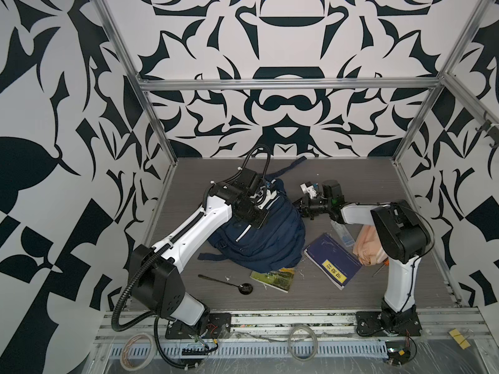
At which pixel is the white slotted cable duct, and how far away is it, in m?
(339, 349), 0.717 m
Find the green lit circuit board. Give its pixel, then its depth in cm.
(399, 352), 71.4 cm
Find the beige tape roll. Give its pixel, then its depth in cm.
(126, 349), 70.4 cm
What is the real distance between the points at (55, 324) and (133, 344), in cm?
22.0
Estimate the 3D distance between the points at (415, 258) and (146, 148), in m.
1.085
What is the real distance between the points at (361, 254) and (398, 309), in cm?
26.2
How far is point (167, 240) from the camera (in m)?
0.448
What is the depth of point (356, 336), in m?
0.733
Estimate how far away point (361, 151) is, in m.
1.265
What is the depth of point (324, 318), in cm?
78.0
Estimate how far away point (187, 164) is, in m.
1.241
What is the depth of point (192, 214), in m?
0.516
